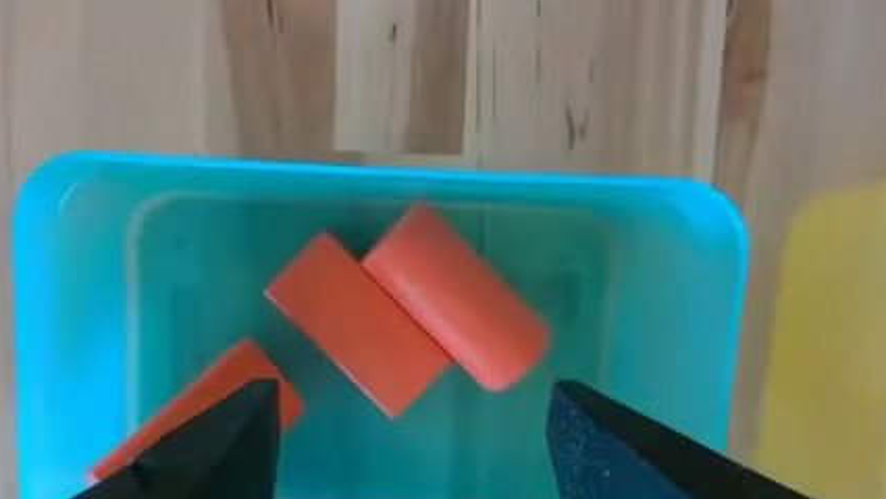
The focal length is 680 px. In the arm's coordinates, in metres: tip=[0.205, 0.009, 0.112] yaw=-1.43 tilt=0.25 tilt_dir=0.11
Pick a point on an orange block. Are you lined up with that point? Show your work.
Orange block: pixel (325, 292)
Going straight down, the gripper lands at: (395, 323)
Offset right in the picture ≈ -0.022 m
Offset up in the picture ≈ 0.010 m
Picture right, in the arm's axes = (cos(yaw), sin(yaw)) = (cos(-1.43), sin(-1.43)) = (0.140, -0.990)
Picture up, in the arm's axes = (-sin(yaw), cos(yaw)) = (0.990, 0.140)
Move = offset right · picture right + offset up · picture up = -0.022 · (0.140, -0.990) + 0.010 · (0.990, 0.140) = (0.007, 0.023) m
Goal = tip + move = (0.205, 0.009) + (0.007, 0.023) = (0.212, 0.032) m
Distance to move = √(0.007² + 0.023²) = 0.024 m
Lined up (within 0.02 m)? 0.024 ≥ 0.02, so no
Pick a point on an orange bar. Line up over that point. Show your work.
Orange bar: pixel (423, 263)
Going straight down, the gripper lands at: (395, 323)
Offset right in the picture ≈ 0.009 m
Offset up in the picture ≈ 0.019 m
Picture right, in the arm's axes = (cos(yaw), sin(yaw)) = (cos(-1.43), sin(-1.43)) = (0.140, -0.990)
Picture up, in the arm's axes = (-sin(yaw), cos(yaw)) = (0.990, 0.140)
Move = offset right · picture right + offset up · picture up = 0.009 · (0.140, -0.990) + 0.019 · (0.990, 0.140) = (0.020, -0.006) m
Goal = tip + move = (0.205, 0.009) + (0.020, -0.006) = (0.225, 0.003) m
Distance to move = √(0.020² + (-0.006)²) = 0.021 m
Lined up before moving (within 0.02 m)? 0.021 ≥ 0.02, so no
